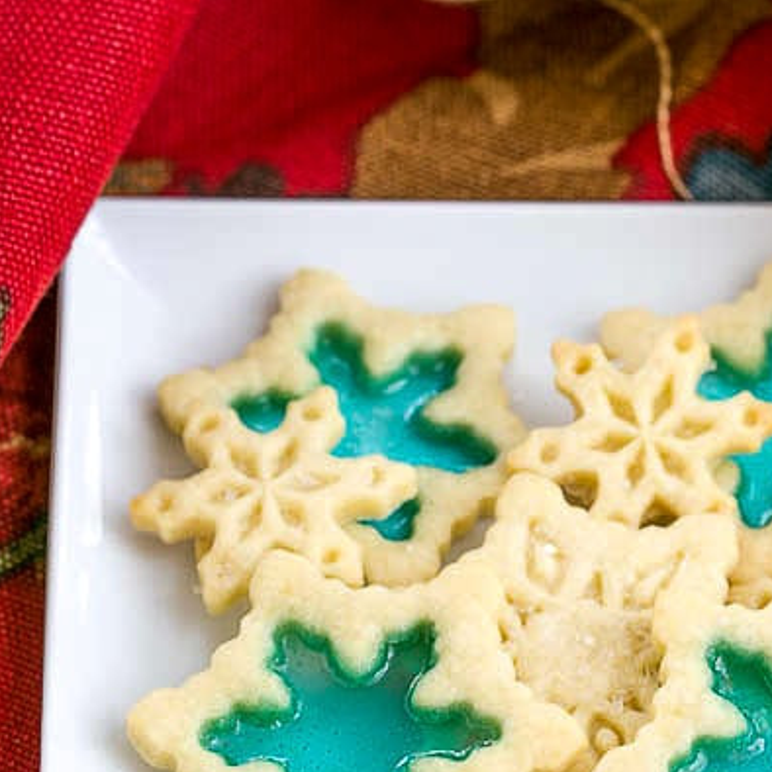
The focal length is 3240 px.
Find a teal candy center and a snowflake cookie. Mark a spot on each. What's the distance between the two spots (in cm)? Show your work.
Teal candy center: at (345, 737), depth ≈ 58.5 cm
Snowflake cookie: at (355, 737), depth ≈ 58.5 cm
Difference in the image plane ≈ 0.2 cm
Depth difference = 58.5 - 58.5 = 0.0 cm
Straight-line distance = √(difference in the image plane² + depth difference²) = √(0.2² + 0.0²) = 0.2 cm
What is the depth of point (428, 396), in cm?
63.3
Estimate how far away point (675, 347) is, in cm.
62.2
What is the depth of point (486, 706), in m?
0.58
